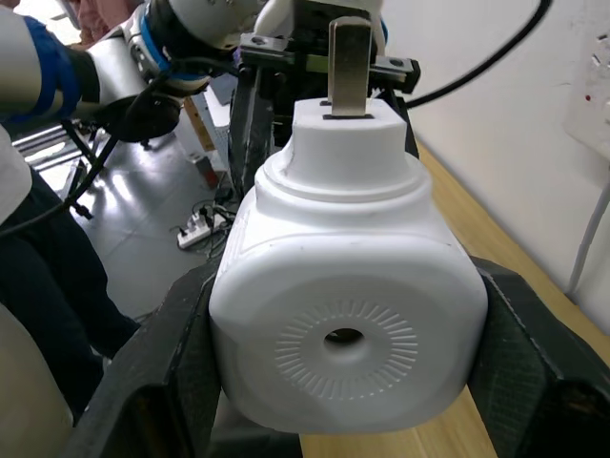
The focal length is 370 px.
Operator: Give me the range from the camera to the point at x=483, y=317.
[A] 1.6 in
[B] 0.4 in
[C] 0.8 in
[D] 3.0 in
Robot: [D]
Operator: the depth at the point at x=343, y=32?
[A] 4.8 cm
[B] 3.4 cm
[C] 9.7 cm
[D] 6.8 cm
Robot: [D]
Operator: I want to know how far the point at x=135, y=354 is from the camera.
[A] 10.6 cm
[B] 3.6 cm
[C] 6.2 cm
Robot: [C]
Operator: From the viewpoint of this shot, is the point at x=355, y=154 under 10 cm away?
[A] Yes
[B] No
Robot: [A]
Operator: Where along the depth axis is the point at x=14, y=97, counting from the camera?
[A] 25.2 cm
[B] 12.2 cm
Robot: [A]
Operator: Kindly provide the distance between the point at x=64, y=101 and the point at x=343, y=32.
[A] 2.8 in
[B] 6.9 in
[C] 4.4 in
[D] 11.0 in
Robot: [D]
